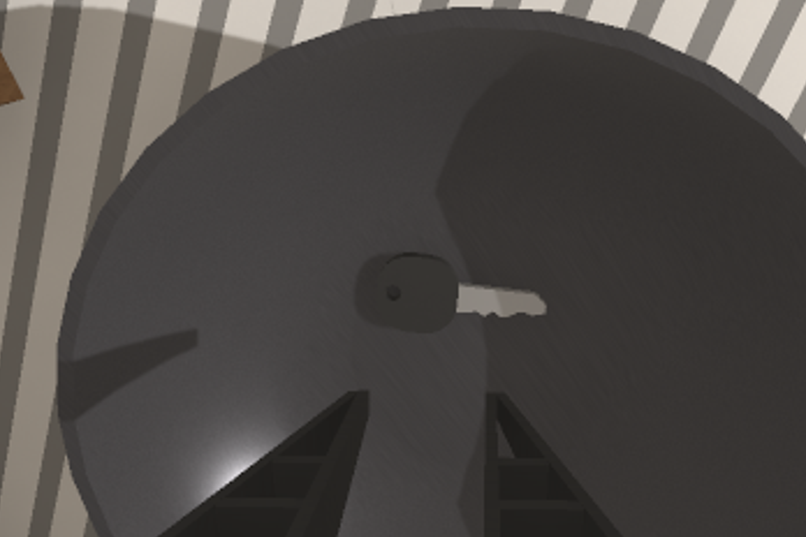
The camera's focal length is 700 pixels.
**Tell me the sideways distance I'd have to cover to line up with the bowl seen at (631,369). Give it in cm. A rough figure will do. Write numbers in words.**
right by five centimetres

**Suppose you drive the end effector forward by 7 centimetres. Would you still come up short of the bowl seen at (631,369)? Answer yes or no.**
no

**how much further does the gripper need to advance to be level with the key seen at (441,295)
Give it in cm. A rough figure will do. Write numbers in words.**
five centimetres

